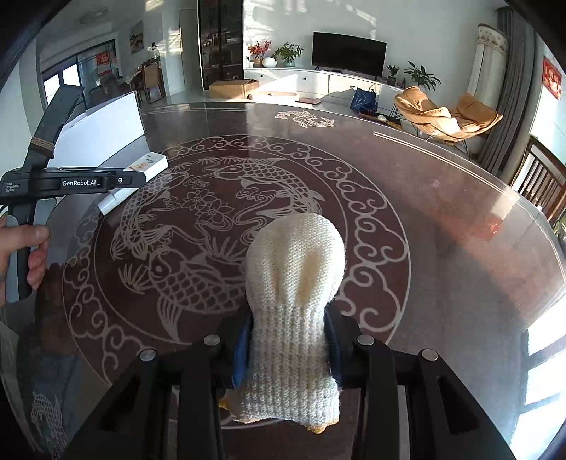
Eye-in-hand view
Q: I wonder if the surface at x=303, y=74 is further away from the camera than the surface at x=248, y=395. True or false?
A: True.
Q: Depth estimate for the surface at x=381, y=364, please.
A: Approximately 5.8 centimeters.
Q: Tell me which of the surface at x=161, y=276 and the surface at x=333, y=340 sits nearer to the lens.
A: The surface at x=333, y=340.
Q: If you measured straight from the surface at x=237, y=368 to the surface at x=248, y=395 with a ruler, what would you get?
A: Approximately 1.5 centimeters.
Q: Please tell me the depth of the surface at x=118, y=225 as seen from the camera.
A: Approximately 16.4 centimeters.
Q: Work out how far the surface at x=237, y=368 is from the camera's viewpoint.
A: Approximately 6.4 centimeters.
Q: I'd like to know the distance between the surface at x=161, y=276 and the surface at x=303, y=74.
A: Approximately 286.5 centimeters.
